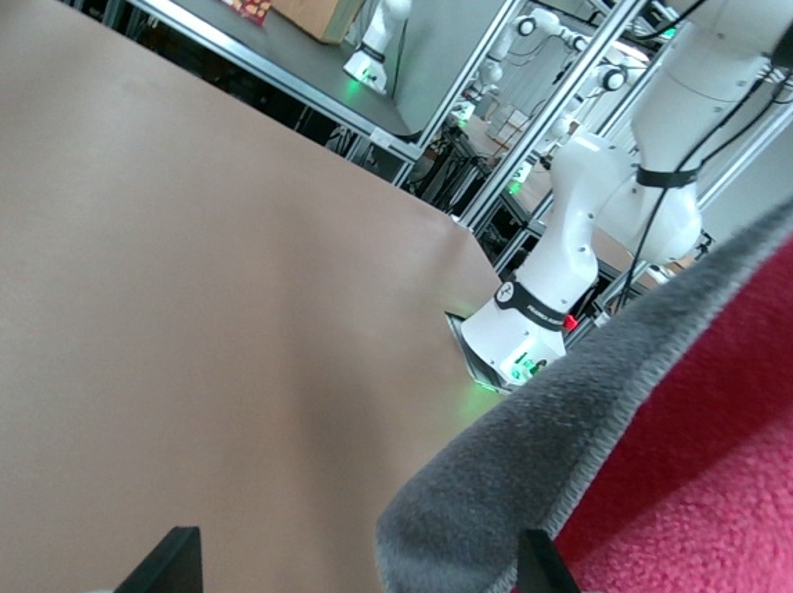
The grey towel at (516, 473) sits 2.2 in from the gripper's fingertips.
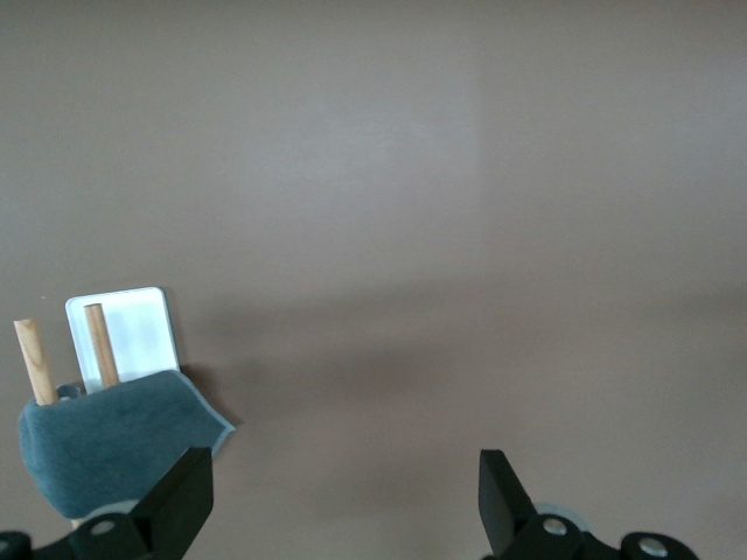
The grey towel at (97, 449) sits 14.3 in from the gripper's fingertips.
